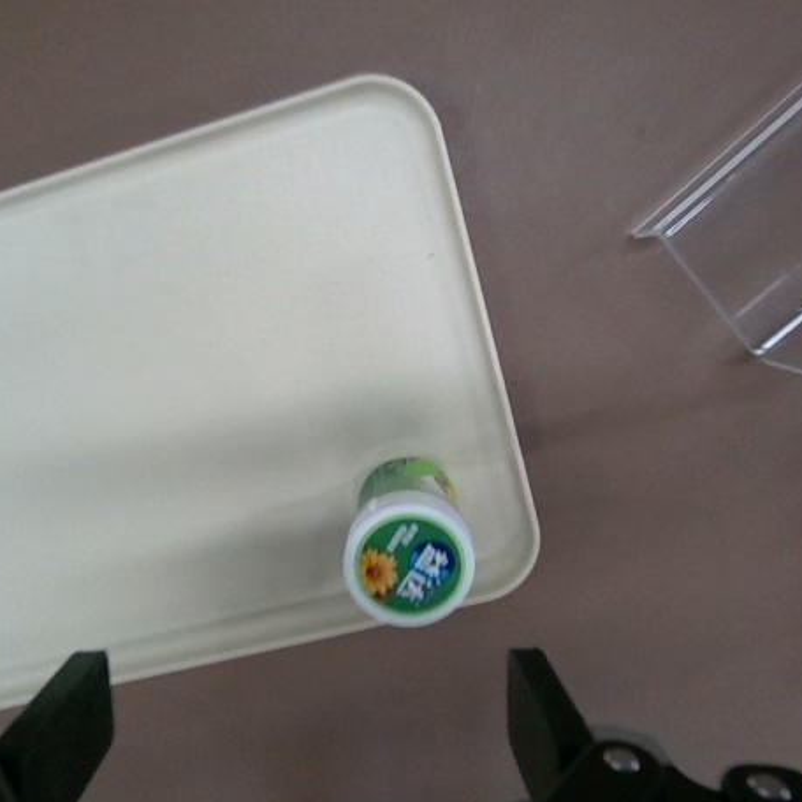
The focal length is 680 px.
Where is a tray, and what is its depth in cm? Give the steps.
Pixel: (97, 396)
Endpoints: (84, 166), (206, 662)
Size in the image = √((206 − 84)² + (662 − 166)²) = 511 px
True size ≈ 27.4 cm
Distance = focal length × true size / size in the image = 680 × 27.4 / 511 = 36.5 cm
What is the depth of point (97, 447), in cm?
36.7
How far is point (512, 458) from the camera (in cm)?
35.2
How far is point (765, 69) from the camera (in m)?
0.310
